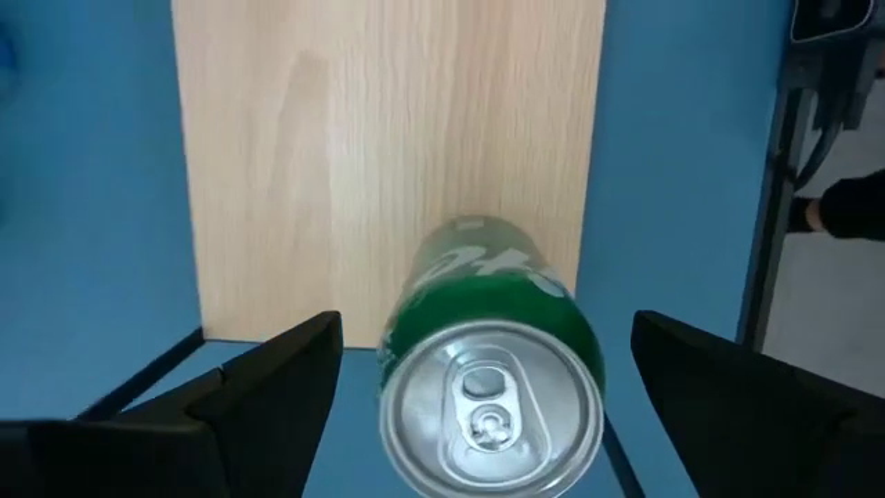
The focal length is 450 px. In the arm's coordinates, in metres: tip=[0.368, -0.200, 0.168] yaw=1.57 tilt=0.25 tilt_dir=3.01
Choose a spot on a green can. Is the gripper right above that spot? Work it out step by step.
Green can: at (492, 367)
Spot straight below the gripper: (487, 328)
Offset right in the picture: about -0.001 m
Offset up in the picture: about -0.004 m
Picture right, in the arm's axes = (cos(yaw), sin(yaw)) = (cos(1.57), sin(1.57)) = (0.001, 1.000)
Picture up, in the arm's axes = (-sin(yaw), cos(yaw)) = (-1.000, 0.001)
Move = offset right * picture right + offset up * picture up = -0.001 * (0.001, 1.000) + (-0.004) * (-1.000, 0.001) = (0.004, -0.001) m
Goal = tip + move = (0.368, -0.200) + (0.004, -0.001) = (0.372, -0.201) m
Length of the move = sqrt(0.004^2 + (-0.001)^2) = 0.004 m
Lined up (within 0.02 m)? 0.004 < 0.02, so yes
